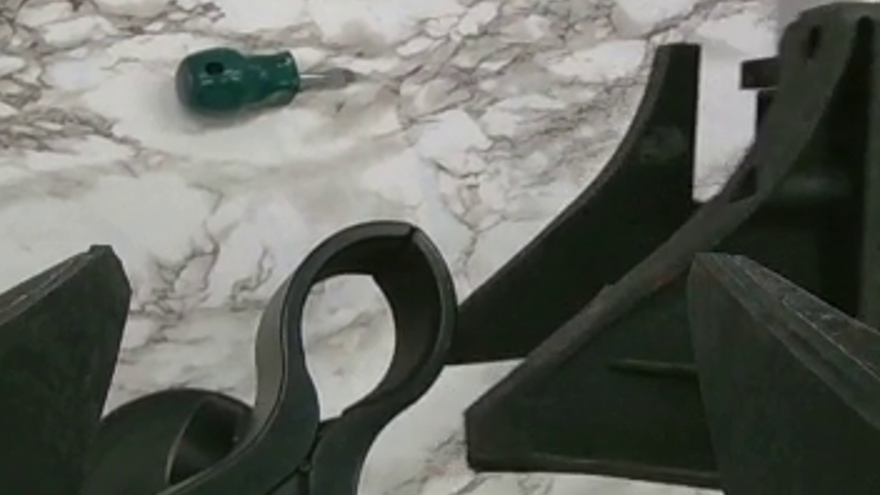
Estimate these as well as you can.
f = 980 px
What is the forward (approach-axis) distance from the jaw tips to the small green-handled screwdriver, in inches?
9.9 inches.
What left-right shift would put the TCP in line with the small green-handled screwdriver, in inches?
Left 4.3 inches.
